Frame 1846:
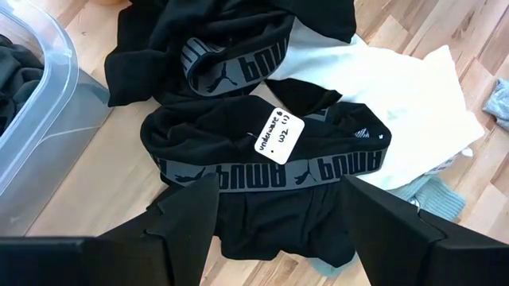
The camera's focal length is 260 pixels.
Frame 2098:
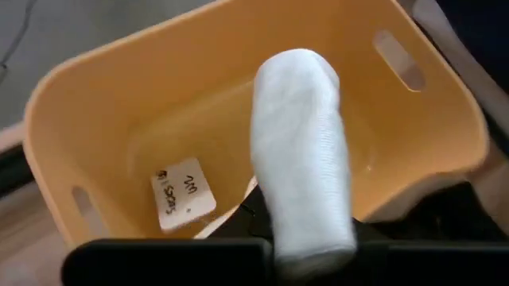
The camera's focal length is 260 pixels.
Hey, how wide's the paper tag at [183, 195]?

My estimate is 38 millimeters.

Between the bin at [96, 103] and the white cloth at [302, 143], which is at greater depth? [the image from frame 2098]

The bin, it's more distant.

